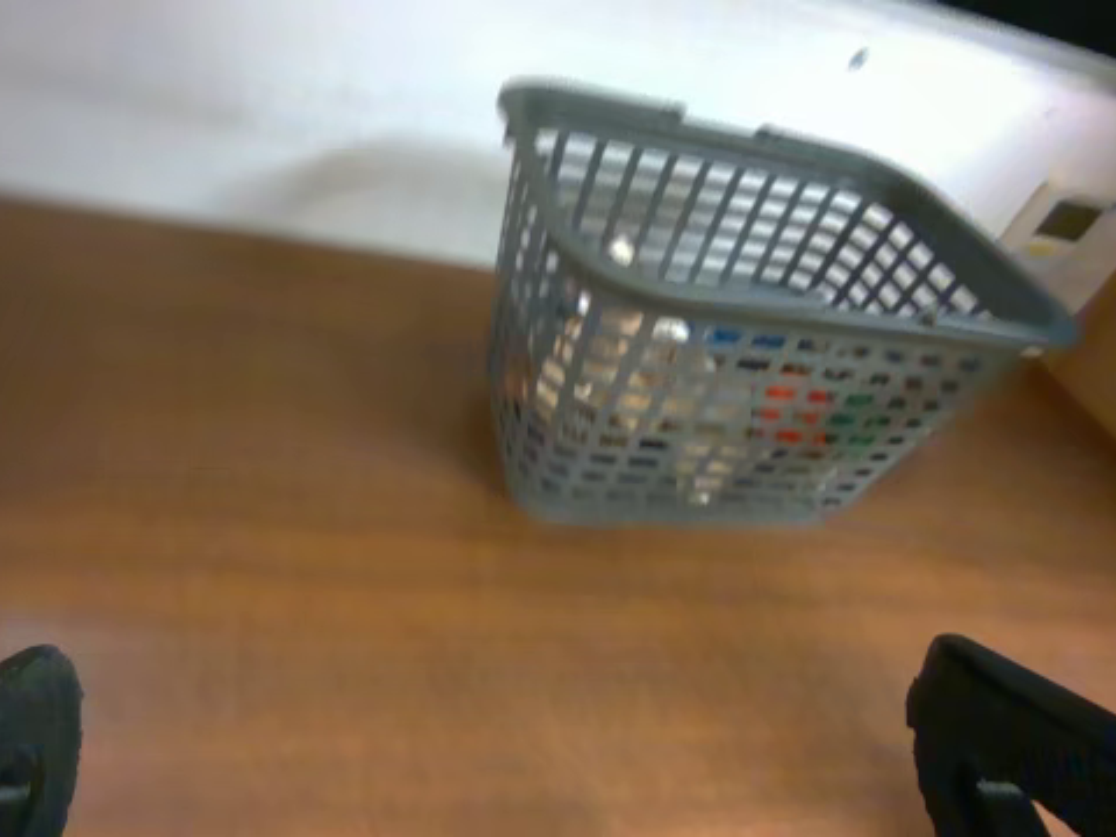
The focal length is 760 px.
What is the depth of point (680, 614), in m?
0.628
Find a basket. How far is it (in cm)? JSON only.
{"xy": [756, 315], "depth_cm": 47.1}
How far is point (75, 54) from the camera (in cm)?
70.4
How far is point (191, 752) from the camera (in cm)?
45.2
